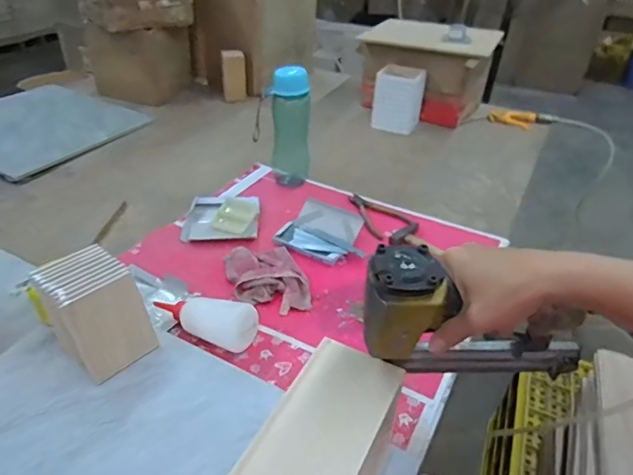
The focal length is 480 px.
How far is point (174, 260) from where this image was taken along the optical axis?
809 mm

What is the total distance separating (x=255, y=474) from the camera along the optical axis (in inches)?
14.76

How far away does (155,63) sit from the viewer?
1.384 metres

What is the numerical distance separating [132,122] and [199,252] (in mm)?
548

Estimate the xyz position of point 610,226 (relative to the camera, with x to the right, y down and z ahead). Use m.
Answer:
(1.477, -0.057, 2.391)

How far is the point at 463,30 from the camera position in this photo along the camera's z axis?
1.304 meters

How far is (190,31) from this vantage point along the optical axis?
1409 millimetres

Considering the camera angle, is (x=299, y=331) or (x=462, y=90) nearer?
(x=299, y=331)

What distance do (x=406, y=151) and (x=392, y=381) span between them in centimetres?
78.5

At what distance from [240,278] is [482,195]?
567mm

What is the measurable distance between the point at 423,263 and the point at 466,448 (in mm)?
1058

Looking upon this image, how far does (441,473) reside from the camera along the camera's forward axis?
1.216m

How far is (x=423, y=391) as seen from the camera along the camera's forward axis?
0.595 metres

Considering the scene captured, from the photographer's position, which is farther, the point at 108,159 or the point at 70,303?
the point at 108,159

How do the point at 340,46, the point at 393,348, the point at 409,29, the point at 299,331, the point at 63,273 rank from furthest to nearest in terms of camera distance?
1. the point at 340,46
2. the point at 409,29
3. the point at 299,331
4. the point at 63,273
5. the point at 393,348

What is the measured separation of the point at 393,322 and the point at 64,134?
1.029 meters

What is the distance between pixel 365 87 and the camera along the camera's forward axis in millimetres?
1355

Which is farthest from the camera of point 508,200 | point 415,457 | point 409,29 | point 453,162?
point 409,29

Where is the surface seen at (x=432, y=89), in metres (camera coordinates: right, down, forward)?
(0.315, -0.401, 1.289)

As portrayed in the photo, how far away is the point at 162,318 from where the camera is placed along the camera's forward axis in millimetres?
691

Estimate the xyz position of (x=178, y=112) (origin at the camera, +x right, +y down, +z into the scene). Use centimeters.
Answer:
(-37.3, -33.7, 128.4)

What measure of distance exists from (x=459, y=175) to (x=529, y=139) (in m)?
0.338

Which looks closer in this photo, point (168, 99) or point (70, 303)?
point (70, 303)
